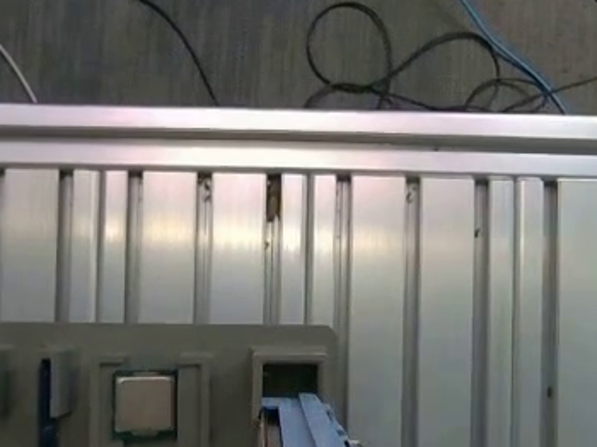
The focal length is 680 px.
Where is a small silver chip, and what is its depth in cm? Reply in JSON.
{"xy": [144, 396], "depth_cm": 36.7}
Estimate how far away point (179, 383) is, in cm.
36.9
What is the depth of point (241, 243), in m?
0.39
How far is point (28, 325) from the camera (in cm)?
37.8
